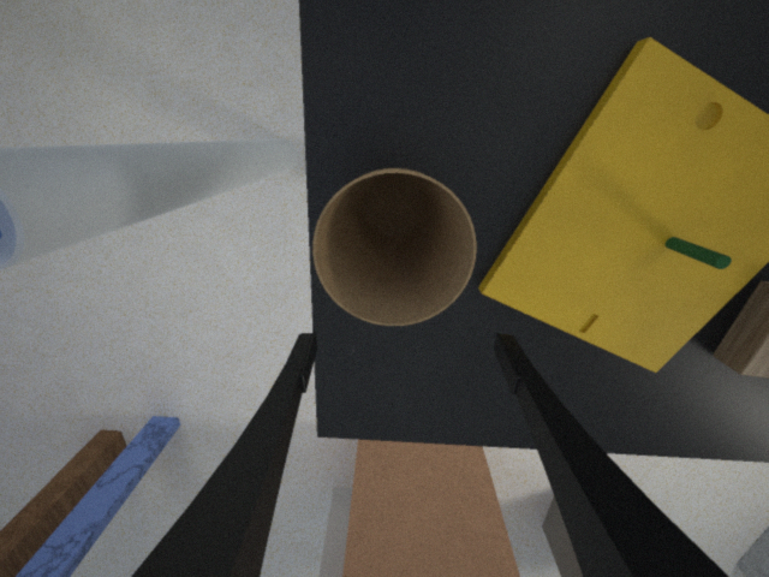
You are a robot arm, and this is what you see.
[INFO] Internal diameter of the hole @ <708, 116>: 1.6 cm
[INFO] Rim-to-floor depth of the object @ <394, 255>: 11.3 cm
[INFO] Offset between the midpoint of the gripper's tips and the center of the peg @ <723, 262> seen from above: 20.5 cm
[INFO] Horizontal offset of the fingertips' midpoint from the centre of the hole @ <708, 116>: 21.8 cm
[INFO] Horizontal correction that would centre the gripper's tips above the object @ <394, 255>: 2.9 cm
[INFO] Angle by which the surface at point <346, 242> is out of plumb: 7°
